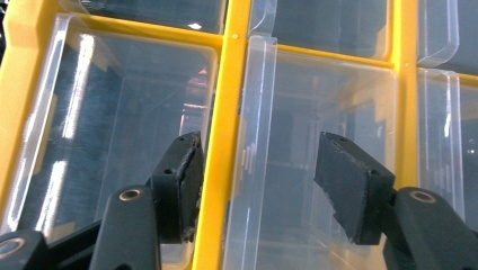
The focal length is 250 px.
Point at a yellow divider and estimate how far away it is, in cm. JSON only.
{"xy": [226, 140], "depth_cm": 12.0}
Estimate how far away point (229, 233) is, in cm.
11.4
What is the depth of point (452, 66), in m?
0.141
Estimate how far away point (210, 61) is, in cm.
13.3
